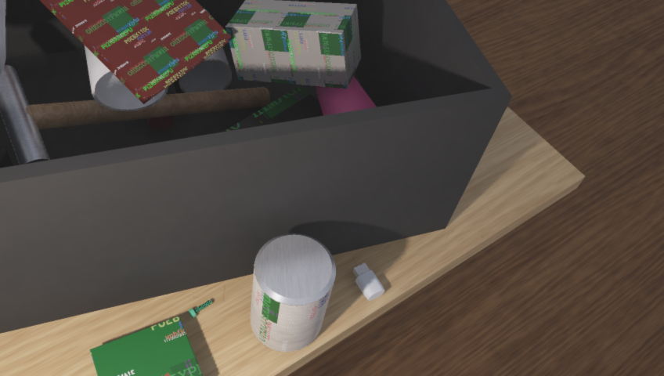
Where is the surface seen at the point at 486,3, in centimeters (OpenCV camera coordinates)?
(54.5, -65.0, 221.7)

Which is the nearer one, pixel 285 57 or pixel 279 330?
pixel 279 330

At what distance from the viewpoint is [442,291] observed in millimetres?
1485

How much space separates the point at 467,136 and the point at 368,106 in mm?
125

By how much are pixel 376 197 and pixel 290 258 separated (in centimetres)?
12.0

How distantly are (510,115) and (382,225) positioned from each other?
1.023 feet

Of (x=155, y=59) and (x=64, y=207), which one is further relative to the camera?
(x=155, y=59)

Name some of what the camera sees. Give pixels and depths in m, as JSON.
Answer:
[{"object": "hammer", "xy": [93, 112], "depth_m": 0.655}, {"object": "box", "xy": [295, 42], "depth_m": 0.670}, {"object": "plug", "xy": [368, 282], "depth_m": 0.672}, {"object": "can", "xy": [290, 291], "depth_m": 0.548}]

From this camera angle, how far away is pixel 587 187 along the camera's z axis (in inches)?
68.90

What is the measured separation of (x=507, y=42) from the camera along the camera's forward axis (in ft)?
6.883

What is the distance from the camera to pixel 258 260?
56.3cm

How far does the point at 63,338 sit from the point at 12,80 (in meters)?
0.257

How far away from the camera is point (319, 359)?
52.83 inches

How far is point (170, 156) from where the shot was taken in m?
0.483

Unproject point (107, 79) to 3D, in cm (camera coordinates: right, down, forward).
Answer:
(-24.3, -11.8, 68.2)

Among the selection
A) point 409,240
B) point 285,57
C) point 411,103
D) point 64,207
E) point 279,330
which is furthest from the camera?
point 409,240

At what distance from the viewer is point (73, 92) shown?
0.795 m

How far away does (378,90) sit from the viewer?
32.42 inches
